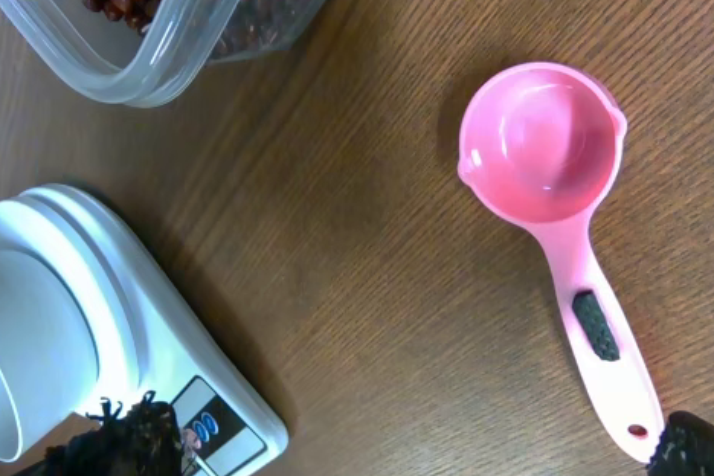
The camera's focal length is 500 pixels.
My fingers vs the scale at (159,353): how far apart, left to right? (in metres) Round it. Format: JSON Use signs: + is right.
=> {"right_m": -0.15}
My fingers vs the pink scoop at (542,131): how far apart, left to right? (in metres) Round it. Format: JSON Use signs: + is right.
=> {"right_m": 0.04}
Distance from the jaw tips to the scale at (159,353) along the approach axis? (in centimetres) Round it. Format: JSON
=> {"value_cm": 16}
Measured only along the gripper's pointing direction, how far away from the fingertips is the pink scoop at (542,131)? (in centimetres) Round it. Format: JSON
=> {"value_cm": 8}
